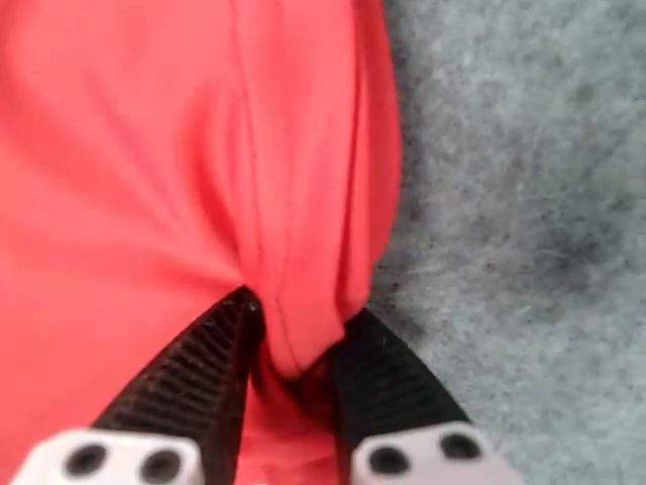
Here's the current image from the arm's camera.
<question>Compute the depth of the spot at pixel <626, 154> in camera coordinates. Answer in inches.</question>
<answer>3.8 inches</answer>
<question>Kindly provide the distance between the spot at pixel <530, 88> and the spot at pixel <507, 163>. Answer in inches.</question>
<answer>0.6 inches</answer>
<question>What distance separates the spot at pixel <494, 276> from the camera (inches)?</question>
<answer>4.5 inches</answer>
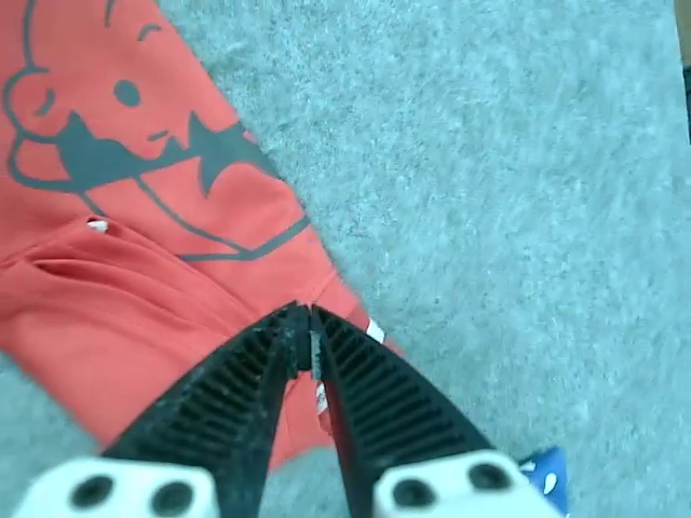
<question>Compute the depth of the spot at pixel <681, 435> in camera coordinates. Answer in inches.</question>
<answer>13.1 inches</answer>
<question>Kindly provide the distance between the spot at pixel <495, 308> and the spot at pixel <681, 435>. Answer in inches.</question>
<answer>7.3 inches</answer>
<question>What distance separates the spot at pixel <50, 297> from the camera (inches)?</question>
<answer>7.8 inches</answer>
